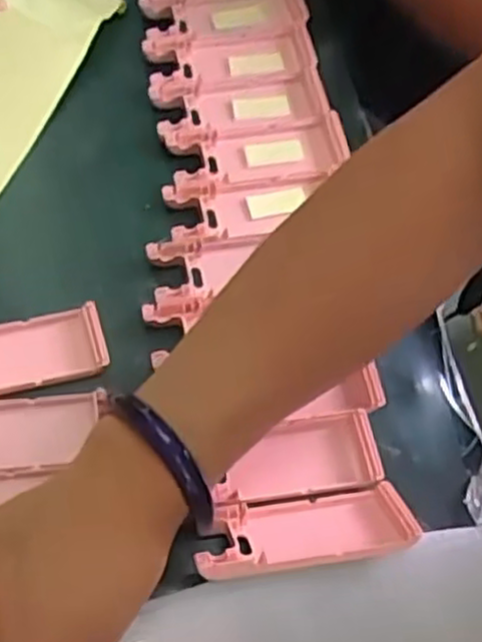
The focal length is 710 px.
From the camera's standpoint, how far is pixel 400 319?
0.324 m

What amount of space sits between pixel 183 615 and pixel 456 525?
0.471 feet

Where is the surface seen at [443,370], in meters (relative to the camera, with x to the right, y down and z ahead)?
(0.108, 0.031, 0.417)

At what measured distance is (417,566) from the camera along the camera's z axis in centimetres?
34.0

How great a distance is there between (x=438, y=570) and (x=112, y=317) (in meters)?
0.211

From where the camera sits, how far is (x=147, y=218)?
0.439 metres

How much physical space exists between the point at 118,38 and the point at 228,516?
0.326 m

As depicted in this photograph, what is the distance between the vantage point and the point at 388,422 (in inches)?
15.45

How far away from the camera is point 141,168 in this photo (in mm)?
457

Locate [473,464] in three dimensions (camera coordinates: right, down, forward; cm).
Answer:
(11.8, 7.7, 38.4)

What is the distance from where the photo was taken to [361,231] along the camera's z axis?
0.318 m

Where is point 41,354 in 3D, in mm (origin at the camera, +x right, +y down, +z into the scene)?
(-107, 18, 372)

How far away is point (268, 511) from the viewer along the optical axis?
13.77 inches

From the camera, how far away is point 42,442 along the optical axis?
14.12 inches

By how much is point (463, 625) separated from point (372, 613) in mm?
44

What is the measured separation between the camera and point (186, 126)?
0.461 m
